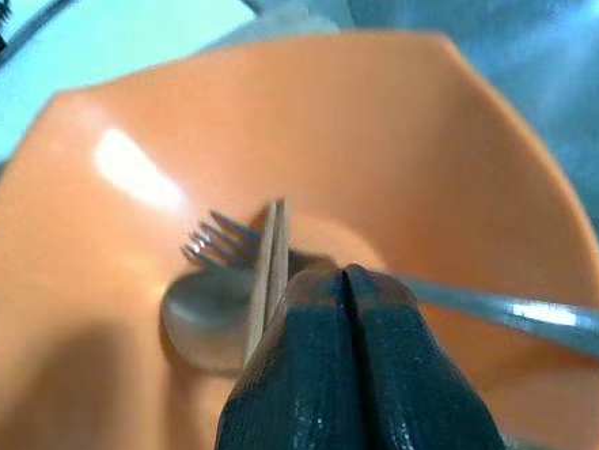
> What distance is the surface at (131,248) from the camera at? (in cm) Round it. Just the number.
20
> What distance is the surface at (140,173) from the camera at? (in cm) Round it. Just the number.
21
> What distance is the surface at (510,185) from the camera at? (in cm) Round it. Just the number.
17
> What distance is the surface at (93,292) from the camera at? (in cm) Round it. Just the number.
19
